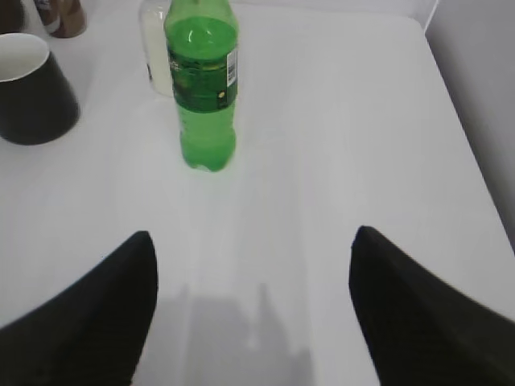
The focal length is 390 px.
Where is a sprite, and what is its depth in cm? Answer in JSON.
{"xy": [202, 84], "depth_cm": 32.2}
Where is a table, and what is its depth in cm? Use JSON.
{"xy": [338, 121], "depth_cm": 47.1}
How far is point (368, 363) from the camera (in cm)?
30.8
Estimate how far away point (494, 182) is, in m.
0.473
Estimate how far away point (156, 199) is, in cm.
38.7
